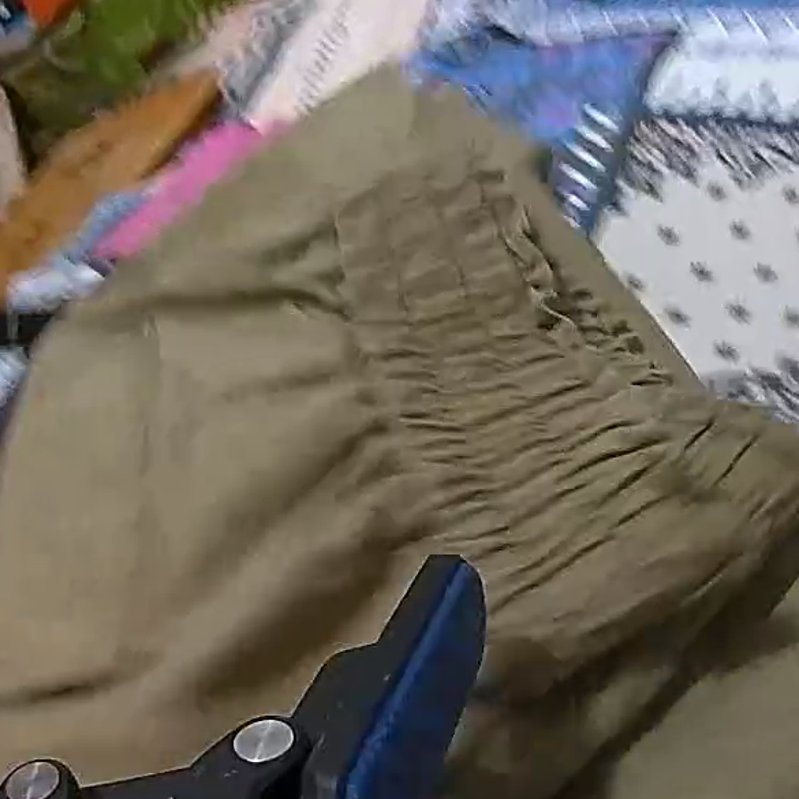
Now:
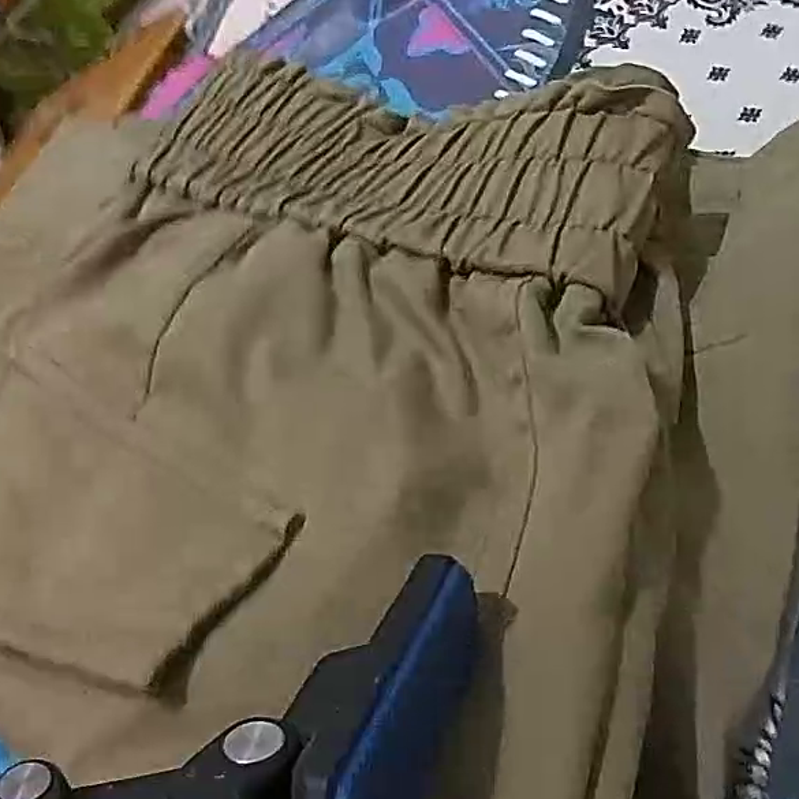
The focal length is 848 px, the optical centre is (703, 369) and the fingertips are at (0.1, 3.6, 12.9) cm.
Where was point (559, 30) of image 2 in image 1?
[598, 174]
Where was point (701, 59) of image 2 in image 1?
[726, 217]
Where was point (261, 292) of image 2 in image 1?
[294, 379]
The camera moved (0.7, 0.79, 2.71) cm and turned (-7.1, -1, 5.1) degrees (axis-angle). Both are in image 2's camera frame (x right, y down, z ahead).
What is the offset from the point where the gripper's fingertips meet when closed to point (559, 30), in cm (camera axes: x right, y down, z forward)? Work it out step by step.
In image 1: (598, 174)
Lens distortion: too large to triangulate
Depth ~ 26.6 cm
Right of the camera ~ -4.8 cm
Down from the camera ~ -11.4 cm
From the fingertips = (right, down, depth) - fingertips = (-4.8, -11.4, 26.6) - (0.1, 3.6, 12.9) = (-4.9, -15.0, 13.7) cm
Would the fingertips close on that exact spot? no
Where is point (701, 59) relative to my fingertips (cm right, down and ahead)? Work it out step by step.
In image 1: (726, 217)
Lens distortion: too large to triangulate
Depth ~ 24.9 cm
Right of the camera ~ -0.1 cm
Down from the camera ~ -9.5 cm
From the fingertips = (right, down, depth) - fingertips = (-0.1, -9.5, 24.9) - (0.1, 3.6, 12.9) = (-0.2, -13.1, 12.0) cm
Would the fingertips close on that exact spot? no
